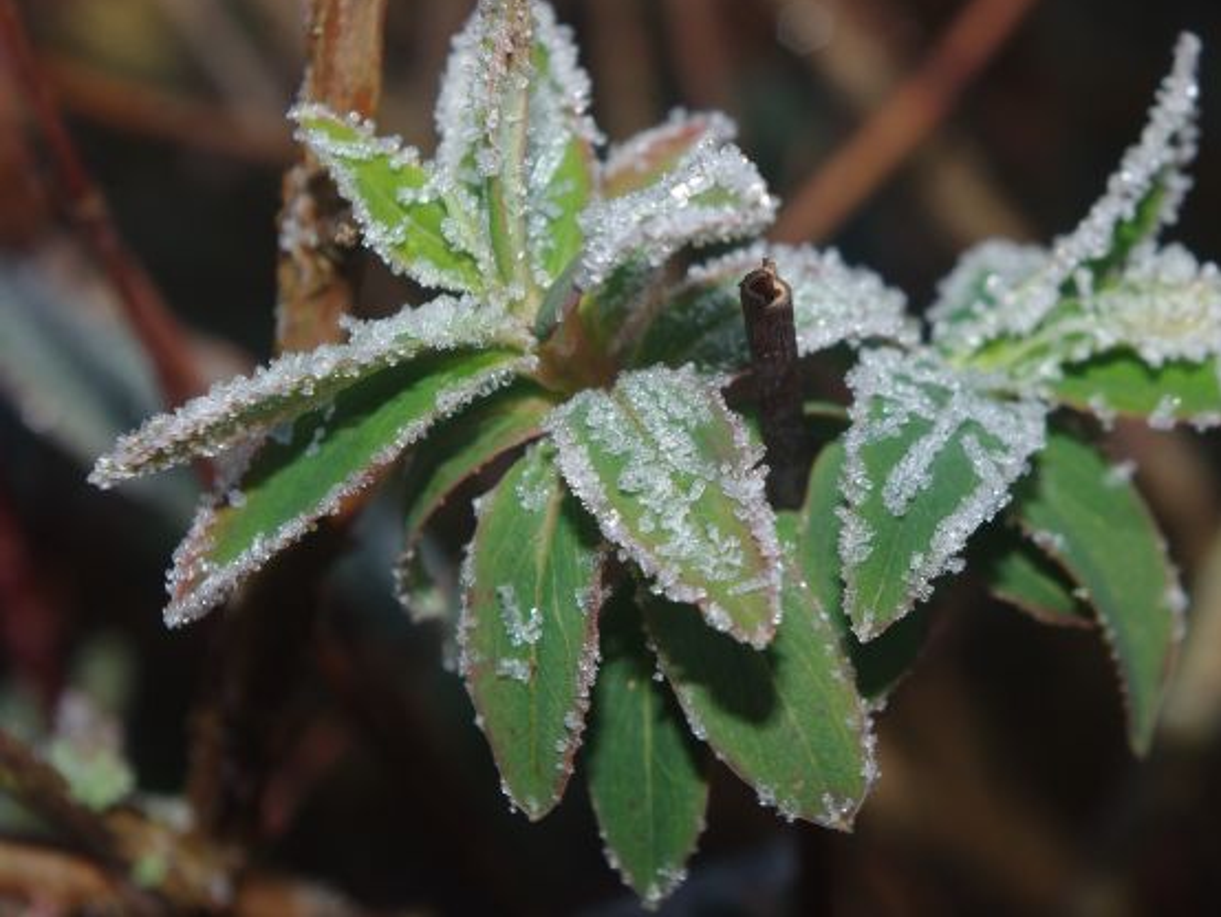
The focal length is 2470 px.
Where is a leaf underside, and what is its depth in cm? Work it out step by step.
Pixel: (530, 627)
Edges: (530, 450), (530, 816)
Span in pixels = 816 − 450 = 366 px
True span ≈ 3.6 cm
Distance = focal length × true span ÷ span in pixels = 2470 × 3.6 ÷ 366 = 24.3 cm
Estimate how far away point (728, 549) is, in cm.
22.9
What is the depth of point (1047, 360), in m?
0.269
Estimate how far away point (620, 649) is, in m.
0.255
